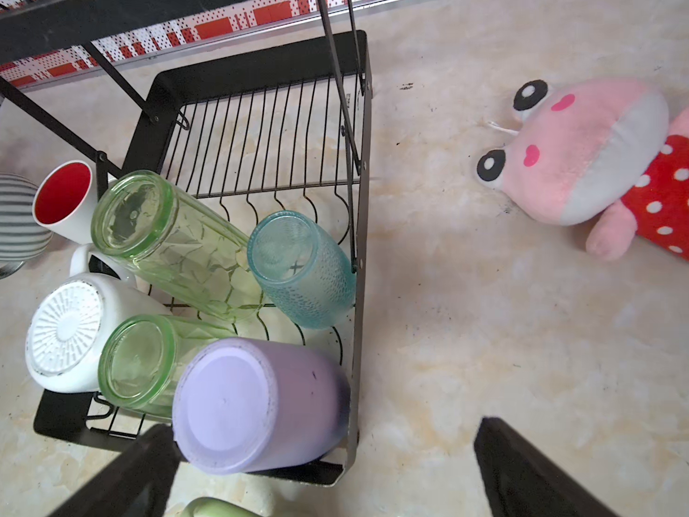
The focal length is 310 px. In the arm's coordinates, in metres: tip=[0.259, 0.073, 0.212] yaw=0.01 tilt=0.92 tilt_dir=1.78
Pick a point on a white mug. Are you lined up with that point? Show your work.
White mug: at (75, 320)
Going straight down, the gripper lands at: (383, 434)
Offset right in the image: about -0.237 m
Offset up in the image: about 0.078 m
Image right, in the arm's axes = (cos(yaw), sin(yaw)) = (cos(0.01), sin(0.01)) = (1.000, 0.010)
Image up, in the arm's axes = (-sin(yaw), cos(yaw)) = (-0.010, 1.000)
Move = offset right * image right + offset up * image up = -0.237 * (1.000, 0.010) + 0.078 * (-0.010, 1.000) = (-0.238, 0.076) m
New position = tip + move = (0.259, 0.073) + (-0.238, 0.076) = (0.021, 0.149) m
Distance to move = sqrt((-0.238)^2 + 0.076^2) = 0.250 m
Lined up (within 0.02 m)? 0.250 >= 0.02, so no
